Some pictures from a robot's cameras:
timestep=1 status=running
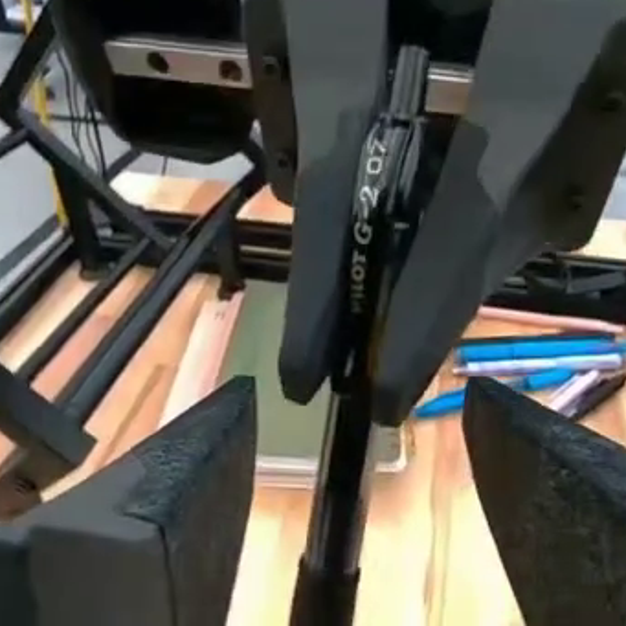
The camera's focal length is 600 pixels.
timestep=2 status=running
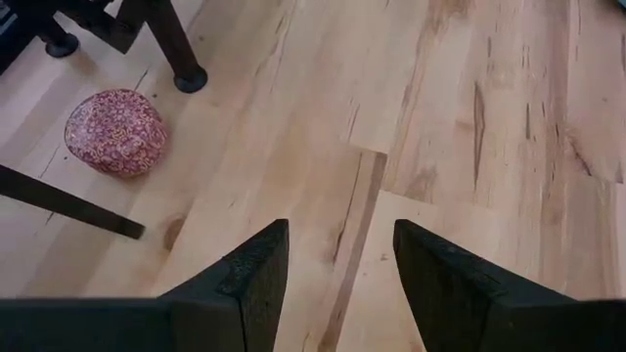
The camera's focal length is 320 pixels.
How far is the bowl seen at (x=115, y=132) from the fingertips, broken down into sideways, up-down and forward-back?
5.9 in to the left, 0.5 in up and 4.7 in forward to reach the bowl seen at (x=115, y=132).
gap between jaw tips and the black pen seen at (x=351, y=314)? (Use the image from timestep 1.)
approx 0.9 in
